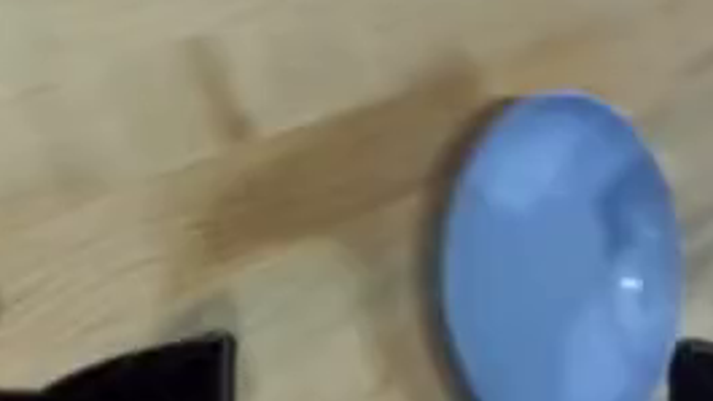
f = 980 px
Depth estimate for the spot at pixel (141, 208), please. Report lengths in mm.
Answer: 362 mm
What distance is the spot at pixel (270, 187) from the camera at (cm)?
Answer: 40.2 cm
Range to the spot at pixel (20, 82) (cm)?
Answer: 33.3 cm
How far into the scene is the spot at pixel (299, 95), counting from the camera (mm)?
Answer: 415 mm
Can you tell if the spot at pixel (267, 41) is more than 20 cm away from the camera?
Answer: yes
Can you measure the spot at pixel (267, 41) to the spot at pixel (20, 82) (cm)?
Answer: 11.0 cm
